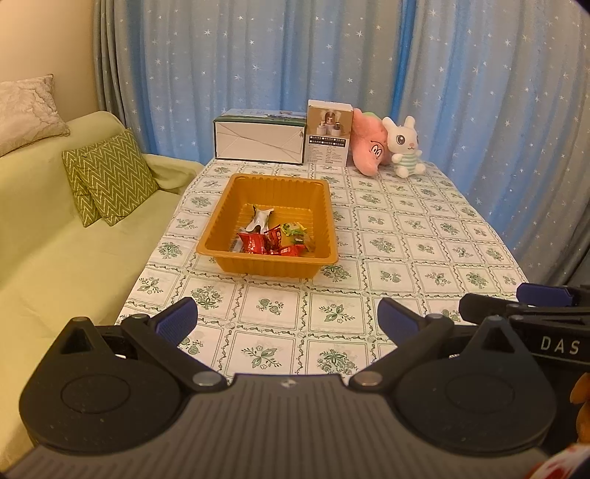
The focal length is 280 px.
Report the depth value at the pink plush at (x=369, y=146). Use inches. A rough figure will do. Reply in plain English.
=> The depth of the pink plush at (x=369, y=146) is 31 inches.
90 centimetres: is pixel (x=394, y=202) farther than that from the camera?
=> Nope.
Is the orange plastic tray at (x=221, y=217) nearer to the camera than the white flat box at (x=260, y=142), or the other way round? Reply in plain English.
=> The white flat box at (x=260, y=142) and the orange plastic tray at (x=221, y=217) differ in depth, and the closer of them is the orange plastic tray.
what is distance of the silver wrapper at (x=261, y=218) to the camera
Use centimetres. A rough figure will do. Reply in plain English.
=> The distance from the camera to the silver wrapper at (x=261, y=218) is 54 centimetres.
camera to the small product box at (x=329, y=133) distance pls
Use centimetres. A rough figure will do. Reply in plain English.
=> The camera sees the small product box at (x=329, y=133) at a depth of 77 centimetres.
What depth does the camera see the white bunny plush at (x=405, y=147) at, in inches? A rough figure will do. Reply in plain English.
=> The camera sees the white bunny plush at (x=405, y=147) at a depth of 29 inches.
